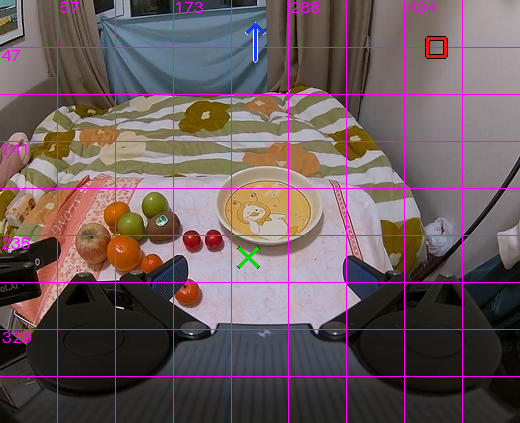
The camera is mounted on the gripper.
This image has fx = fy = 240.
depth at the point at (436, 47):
0.638 meters
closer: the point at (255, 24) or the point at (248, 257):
The point at (248, 257)
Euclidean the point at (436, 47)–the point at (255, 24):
1.063 meters
